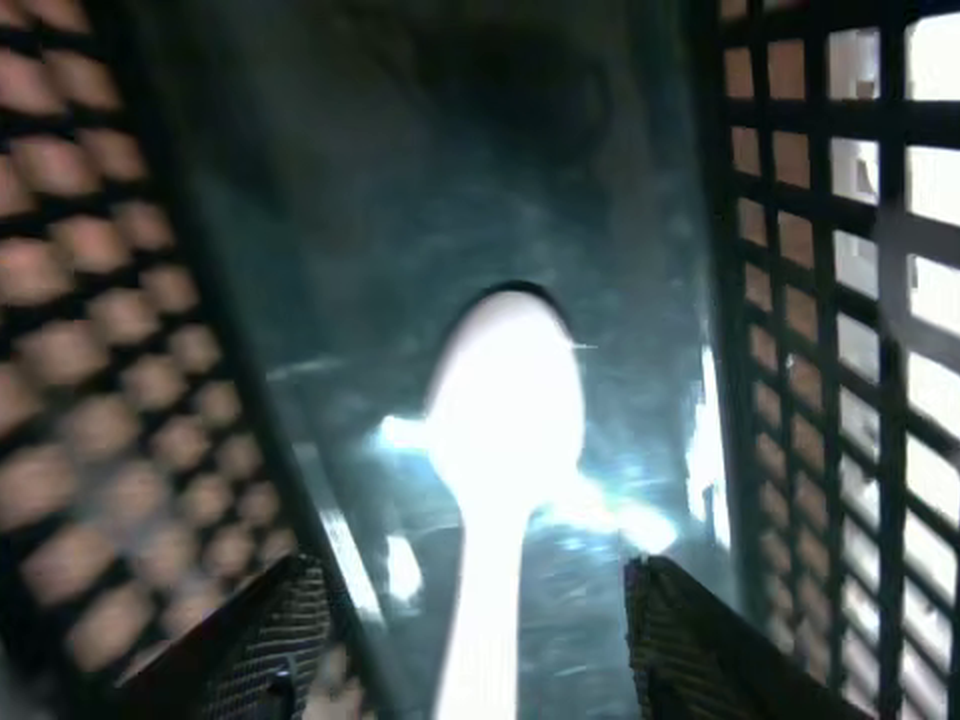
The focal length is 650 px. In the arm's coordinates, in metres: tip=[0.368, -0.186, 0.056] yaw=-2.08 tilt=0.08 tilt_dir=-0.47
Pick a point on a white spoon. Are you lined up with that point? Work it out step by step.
White spoon: at (505, 403)
Going straight down, the gripper lands at: (460, 412)
Offset right in the picture ≈ 0.010 m
Offset up in the picture ≈ 0.003 m
Picture right, in the arm's axes = (cos(yaw), sin(yaw)) = (cos(-2.08), sin(-2.08)) = (-0.487, -0.873)
Picture up, in the arm's axes = (-sin(yaw), cos(yaw)) = (0.873, -0.487)
Move = offset right × picture right + offset up × picture up = 0.010 × (-0.487, -0.873) + 0.003 × (0.873, -0.487) = (-0.002, -0.010) m
Goal = tip + move = (0.368, -0.186) + (-0.002, -0.010) = (0.366, -0.196) m
Distance to move = √((-0.002)² + (-0.010)²) = 0.010 m
Lined up (within 0.02 m)? 0.010 < 0.02, so yes
